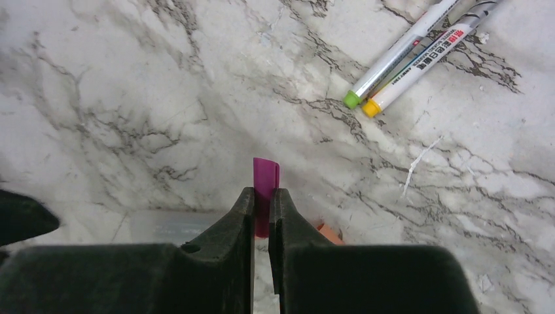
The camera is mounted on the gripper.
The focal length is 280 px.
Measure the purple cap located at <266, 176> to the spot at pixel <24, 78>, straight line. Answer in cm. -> 22.7
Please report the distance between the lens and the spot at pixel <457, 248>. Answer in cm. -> 17.3
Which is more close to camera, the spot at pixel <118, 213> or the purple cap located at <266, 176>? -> purple cap located at <266, 176>
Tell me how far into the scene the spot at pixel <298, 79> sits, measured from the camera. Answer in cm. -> 18.5
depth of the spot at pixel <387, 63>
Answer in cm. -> 16.6
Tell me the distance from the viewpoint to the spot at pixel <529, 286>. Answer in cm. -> 16.7
